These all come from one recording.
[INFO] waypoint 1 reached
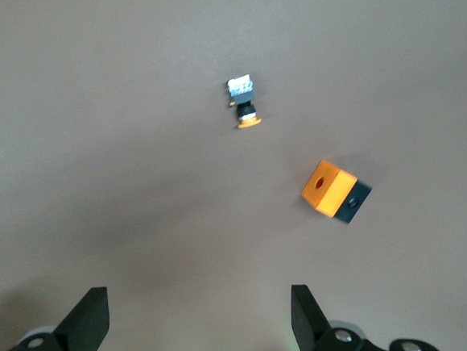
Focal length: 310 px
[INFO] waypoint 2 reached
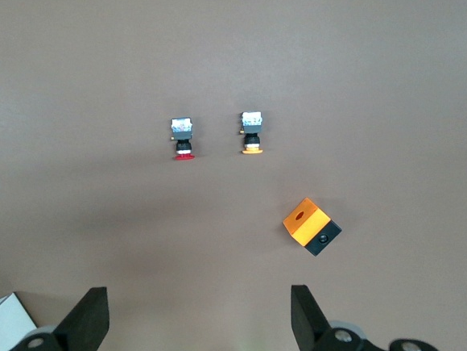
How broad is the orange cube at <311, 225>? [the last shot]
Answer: Best guess: 93 mm.
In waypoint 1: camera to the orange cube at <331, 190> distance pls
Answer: Its depth is about 487 mm.
